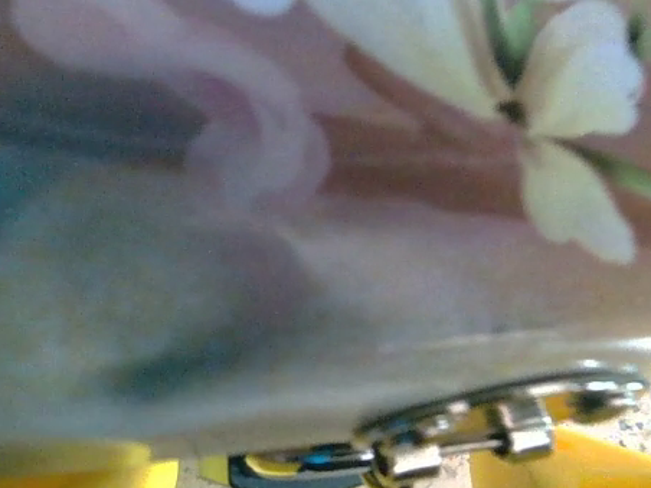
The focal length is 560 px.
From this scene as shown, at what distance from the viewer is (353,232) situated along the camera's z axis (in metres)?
0.055

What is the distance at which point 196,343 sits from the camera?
0.050 meters

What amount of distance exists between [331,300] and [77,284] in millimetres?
23

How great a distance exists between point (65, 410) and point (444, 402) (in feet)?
0.113

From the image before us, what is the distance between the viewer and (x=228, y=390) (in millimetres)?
49

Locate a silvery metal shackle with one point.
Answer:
[496, 419]

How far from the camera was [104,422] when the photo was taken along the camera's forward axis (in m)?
0.047

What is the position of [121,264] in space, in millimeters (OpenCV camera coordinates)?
(-19, 2, 51)

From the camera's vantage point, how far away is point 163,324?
0.163 ft

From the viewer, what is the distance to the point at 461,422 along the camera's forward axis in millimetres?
57

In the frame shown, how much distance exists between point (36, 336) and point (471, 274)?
0.040 m

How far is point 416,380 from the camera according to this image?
53 millimetres

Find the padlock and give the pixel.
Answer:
[294, 471]

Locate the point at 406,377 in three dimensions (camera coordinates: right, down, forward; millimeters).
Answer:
(8, 12, 52)

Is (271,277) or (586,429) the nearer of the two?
(271,277)

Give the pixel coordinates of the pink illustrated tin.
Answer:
(402, 107)

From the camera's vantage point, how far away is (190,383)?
4.9 cm
